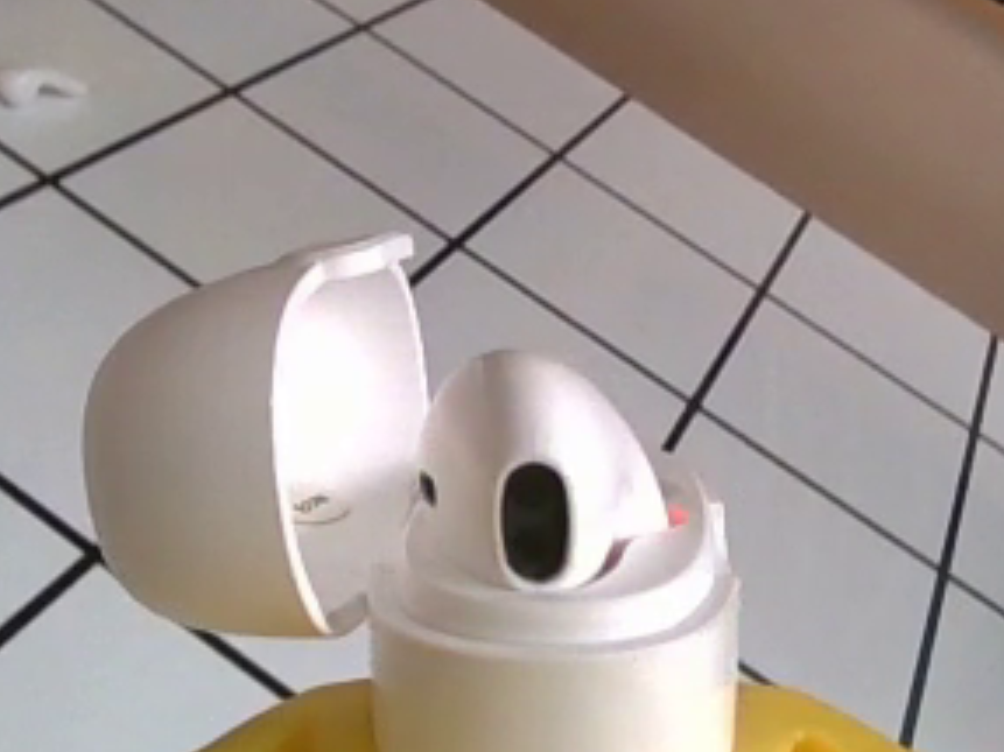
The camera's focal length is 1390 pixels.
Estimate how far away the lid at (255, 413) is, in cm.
8.4
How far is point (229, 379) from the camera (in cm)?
8.0
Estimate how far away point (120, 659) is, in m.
0.303
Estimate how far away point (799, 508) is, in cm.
45.9
